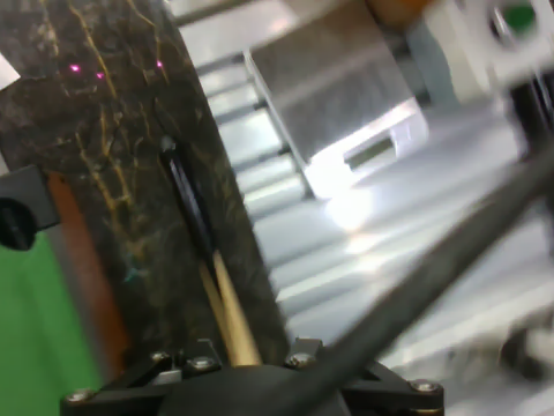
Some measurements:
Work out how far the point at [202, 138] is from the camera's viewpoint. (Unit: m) ~0.403 metres.
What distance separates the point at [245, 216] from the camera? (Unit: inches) ~16.1 inches.
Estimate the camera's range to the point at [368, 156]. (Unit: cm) ~41.8 centimetres.
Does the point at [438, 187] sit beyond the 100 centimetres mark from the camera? No.
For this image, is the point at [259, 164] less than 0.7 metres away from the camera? Yes.
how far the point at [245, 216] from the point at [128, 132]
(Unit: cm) ~11.0 centimetres.
